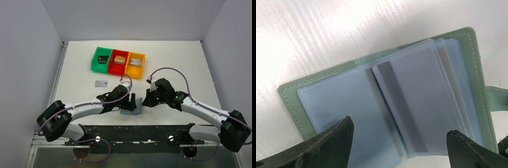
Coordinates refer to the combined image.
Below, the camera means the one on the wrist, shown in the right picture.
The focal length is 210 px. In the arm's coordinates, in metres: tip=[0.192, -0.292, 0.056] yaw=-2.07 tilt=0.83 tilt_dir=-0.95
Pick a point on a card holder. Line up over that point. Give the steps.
Card holder: pixel (370, 112)
Where the gripper would land: (384, 125)
Gap right in the picture ≈ -0.012 m
Gap up in the picture ≈ 0.013 m
Picture right, in the arm's axes = (cos(yaw), sin(yaw)) = (cos(-2.07), sin(-2.07)) = (-0.479, -0.878)
Picture up, in the arm's axes = (-sin(yaw), cos(yaw)) = (0.878, -0.479)
Move = gap right · picture right + gap up · picture up = -0.012 · (-0.479, -0.878) + 0.013 · (0.878, -0.479) = (0.017, 0.004) m
Target = tip + move = (0.192, -0.292) + (0.017, 0.004) = (0.209, -0.288) m
Distance to move = √(0.017² + 0.004²) = 0.017 m
Lined up to begin with (within 0.02 m)? 0.017 < 0.02, so yes
